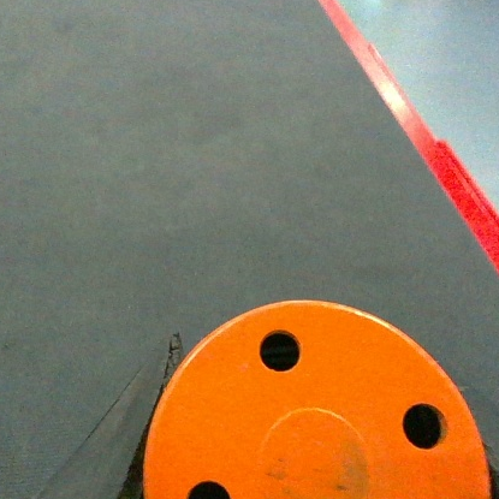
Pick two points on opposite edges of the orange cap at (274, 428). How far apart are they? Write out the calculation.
Real size ≈ 4.6 cm
Edge pixels: (150, 428), (475, 428)
Size in pixels = 475 − 150 = 325 px
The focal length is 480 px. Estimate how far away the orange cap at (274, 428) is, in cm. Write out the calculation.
Depth = focal length × real size ÷ size in pixels = 480 × 4.6 ÷ 325 = 6.8 cm
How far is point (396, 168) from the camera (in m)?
0.45
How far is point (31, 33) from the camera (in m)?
0.69
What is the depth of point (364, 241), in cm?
38.7
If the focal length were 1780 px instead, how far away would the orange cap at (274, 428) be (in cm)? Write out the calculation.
Depth = focal length × real size ÷ size in pixels = 1780 × 4.6 ÷ 325 = 25.2 cm
